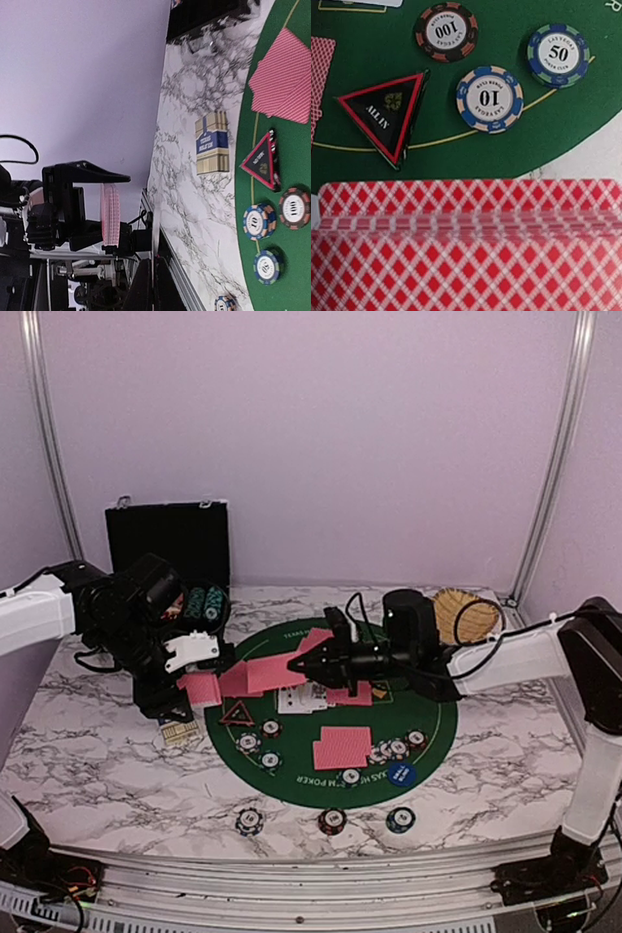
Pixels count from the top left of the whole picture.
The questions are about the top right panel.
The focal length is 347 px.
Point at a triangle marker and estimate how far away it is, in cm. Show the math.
Position in the image: (385, 110)
Edges: (380, 85), (403, 158)
Size in pixels = √((403 - 380)² + (158 - 85)²) = 77 px
Actual size ≈ 5.0 cm
Depth = focal length × actual size / size in pixels = 347 × 5.0 / 77 = 22.5 cm
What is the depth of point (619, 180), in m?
0.217
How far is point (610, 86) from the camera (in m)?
0.210
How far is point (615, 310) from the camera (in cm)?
5.1
